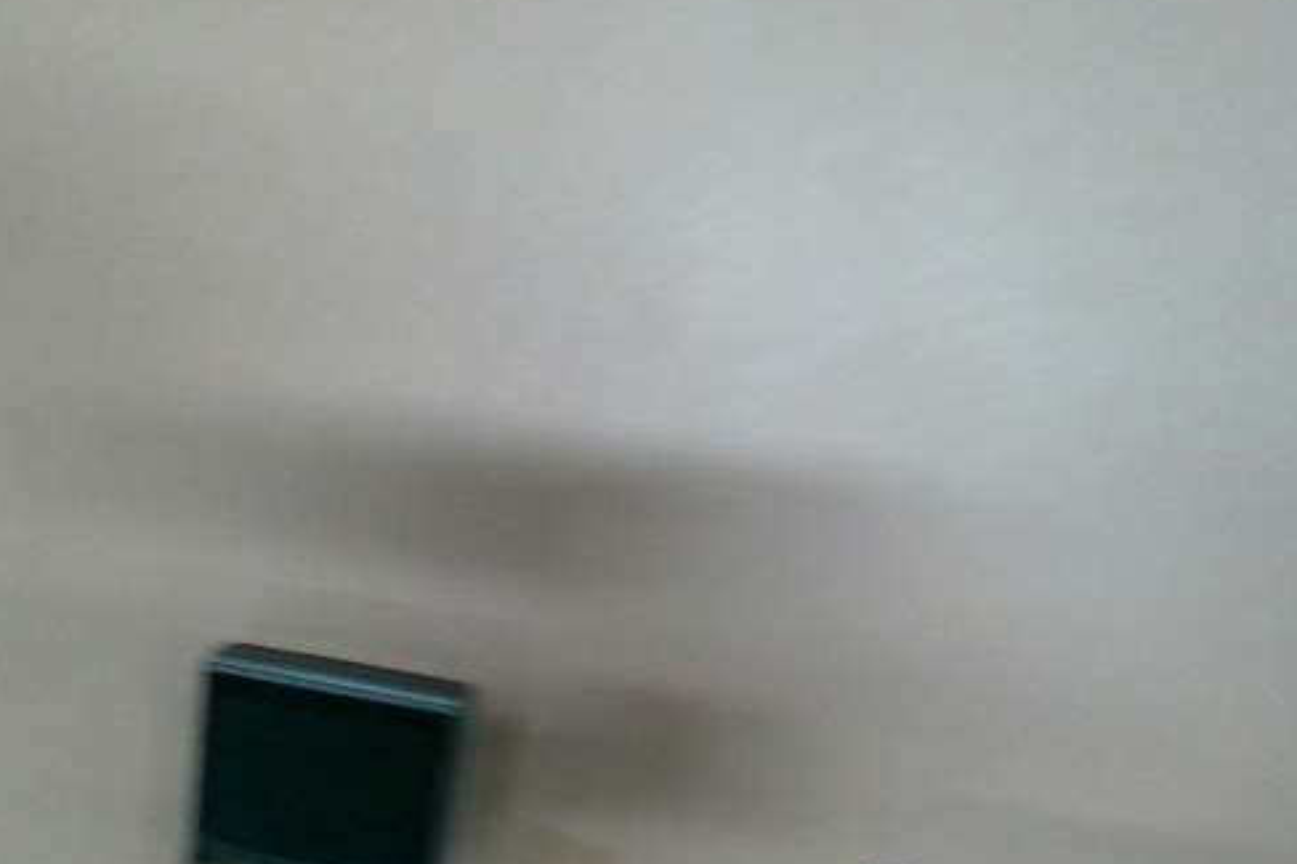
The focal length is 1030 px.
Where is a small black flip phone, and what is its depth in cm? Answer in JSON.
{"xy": [333, 806], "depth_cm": 27.8}
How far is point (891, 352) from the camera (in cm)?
26.9
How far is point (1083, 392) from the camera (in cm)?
26.7
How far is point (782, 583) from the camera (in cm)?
27.8
